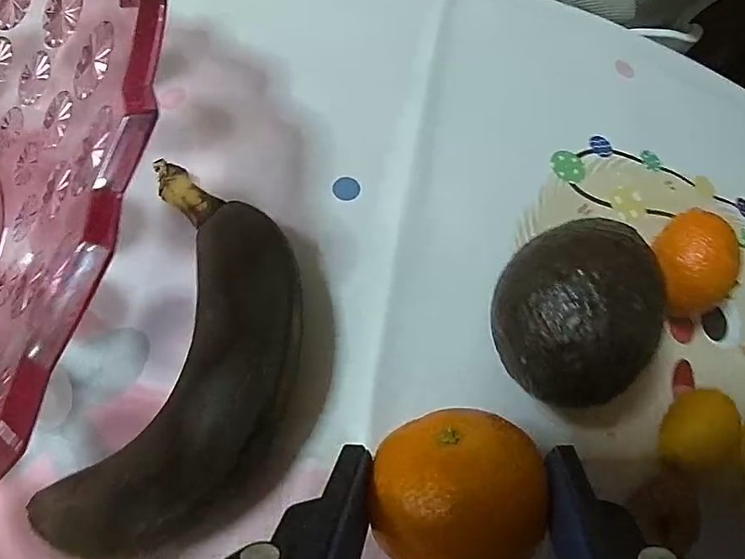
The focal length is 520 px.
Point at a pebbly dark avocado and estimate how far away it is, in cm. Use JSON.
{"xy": [576, 312], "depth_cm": 14.6}
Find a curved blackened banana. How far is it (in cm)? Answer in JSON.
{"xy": [200, 383], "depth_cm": 13.4}
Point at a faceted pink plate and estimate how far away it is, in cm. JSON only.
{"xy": [57, 39], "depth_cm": 13.7}
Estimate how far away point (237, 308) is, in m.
0.143
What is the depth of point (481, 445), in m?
0.111
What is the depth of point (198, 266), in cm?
15.1
